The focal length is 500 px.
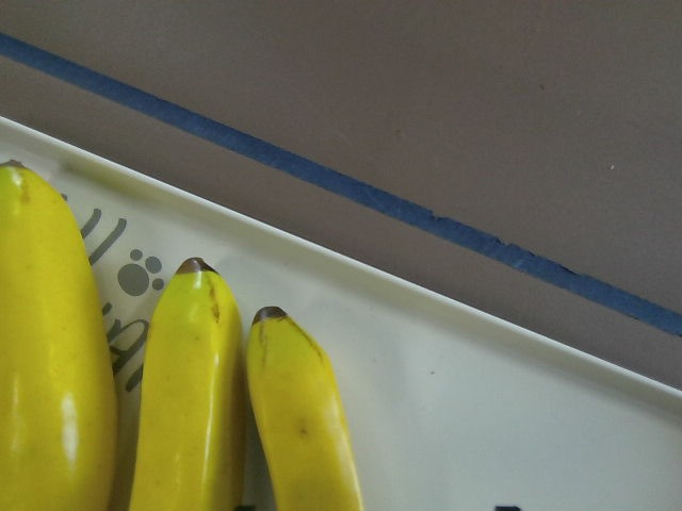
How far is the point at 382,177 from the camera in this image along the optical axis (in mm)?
222

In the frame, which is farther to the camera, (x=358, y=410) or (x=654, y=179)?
(x=654, y=179)

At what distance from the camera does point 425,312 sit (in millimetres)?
209

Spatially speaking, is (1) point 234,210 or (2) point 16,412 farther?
(1) point 234,210

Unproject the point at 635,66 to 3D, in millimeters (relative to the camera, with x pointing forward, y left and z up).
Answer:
(235, -140, 91)

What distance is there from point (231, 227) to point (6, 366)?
9.4cm

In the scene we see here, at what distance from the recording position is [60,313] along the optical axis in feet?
0.570

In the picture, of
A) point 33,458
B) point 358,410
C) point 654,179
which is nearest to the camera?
point 33,458

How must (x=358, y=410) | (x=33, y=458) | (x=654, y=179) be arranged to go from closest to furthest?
(x=33, y=458), (x=358, y=410), (x=654, y=179)

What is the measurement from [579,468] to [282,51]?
0.222 meters

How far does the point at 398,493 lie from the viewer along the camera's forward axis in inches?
7.78

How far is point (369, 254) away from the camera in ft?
0.707

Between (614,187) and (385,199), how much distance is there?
0.104 meters

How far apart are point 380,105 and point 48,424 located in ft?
0.596

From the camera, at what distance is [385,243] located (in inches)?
8.54

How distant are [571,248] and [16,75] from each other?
0.862 feet

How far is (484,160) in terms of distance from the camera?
0.225 metres

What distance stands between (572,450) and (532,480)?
0.021 metres

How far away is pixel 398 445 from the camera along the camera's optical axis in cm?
20.1

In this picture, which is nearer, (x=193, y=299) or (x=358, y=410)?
(x=193, y=299)

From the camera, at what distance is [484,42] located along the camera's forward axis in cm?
23.5

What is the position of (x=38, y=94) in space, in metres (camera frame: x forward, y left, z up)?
(0.224, 0.137, 0.075)

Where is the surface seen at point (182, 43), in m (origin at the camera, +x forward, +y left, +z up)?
(0.231, 0.074, 0.100)
